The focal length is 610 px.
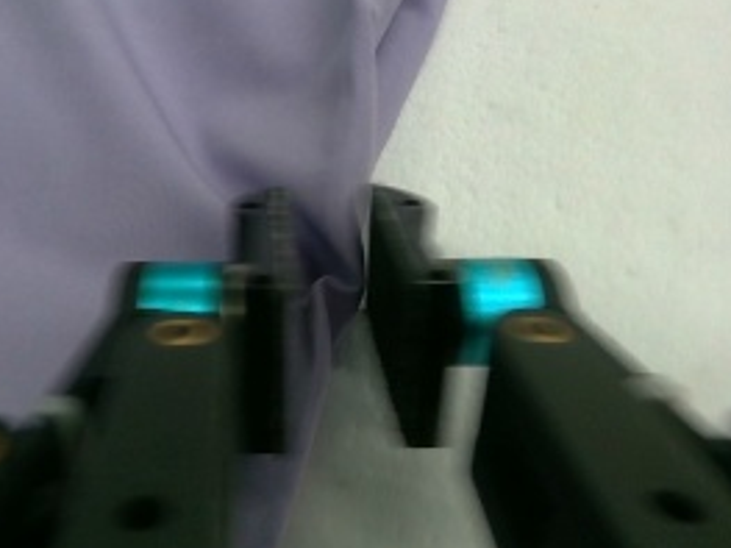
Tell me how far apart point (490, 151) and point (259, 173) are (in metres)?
0.05

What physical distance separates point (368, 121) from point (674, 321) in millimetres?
67

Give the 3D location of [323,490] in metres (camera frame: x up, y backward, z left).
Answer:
(-0.033, -0.093, 0.007)

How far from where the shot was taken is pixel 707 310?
0.12 meters

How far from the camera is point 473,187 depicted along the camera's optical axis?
0.13 m

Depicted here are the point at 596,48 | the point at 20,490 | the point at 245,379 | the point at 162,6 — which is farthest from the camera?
the point at 596,48

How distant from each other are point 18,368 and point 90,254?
23mm

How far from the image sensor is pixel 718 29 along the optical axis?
0.509 feet

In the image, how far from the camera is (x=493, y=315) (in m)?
0.08

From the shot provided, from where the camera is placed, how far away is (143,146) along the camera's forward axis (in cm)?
11.1

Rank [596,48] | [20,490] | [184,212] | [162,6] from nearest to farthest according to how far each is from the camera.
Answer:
[20,490] < [184,212] < [162,6] < [596,48]

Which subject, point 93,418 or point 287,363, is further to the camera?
point 287,363

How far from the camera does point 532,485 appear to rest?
0.06 metres

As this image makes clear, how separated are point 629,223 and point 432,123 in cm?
4.5

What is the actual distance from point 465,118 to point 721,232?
5.5 centimetres

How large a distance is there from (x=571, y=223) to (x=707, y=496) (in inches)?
3.09

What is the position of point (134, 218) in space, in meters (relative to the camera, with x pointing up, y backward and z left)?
(0.010, -0.105, 0.042)

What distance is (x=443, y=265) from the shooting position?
8.4 cm

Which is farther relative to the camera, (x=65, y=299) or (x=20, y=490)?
(x=65, y=299)

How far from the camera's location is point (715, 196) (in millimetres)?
133

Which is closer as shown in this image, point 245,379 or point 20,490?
point 20,490

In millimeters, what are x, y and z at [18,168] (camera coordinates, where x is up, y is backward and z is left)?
(21, -108, 67)

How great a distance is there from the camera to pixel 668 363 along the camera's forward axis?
0.12 meters
